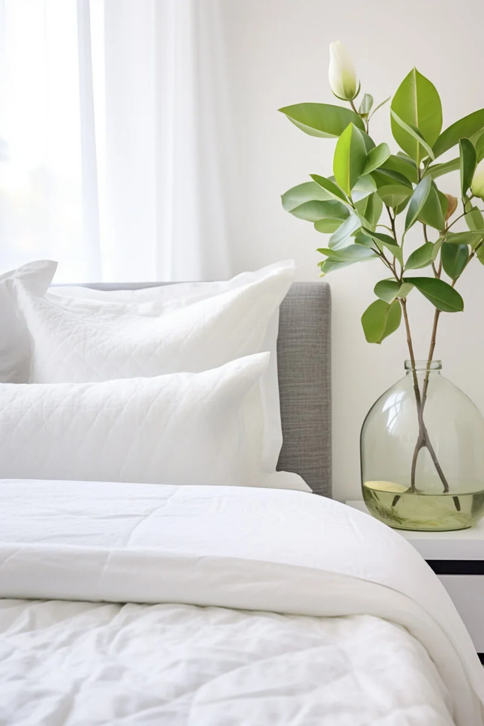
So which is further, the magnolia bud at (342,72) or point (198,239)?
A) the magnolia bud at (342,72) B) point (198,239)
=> B
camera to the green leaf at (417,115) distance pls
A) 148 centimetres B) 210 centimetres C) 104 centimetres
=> B
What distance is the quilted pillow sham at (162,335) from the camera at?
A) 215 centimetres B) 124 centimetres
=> A
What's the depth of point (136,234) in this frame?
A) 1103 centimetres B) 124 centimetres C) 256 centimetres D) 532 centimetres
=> C
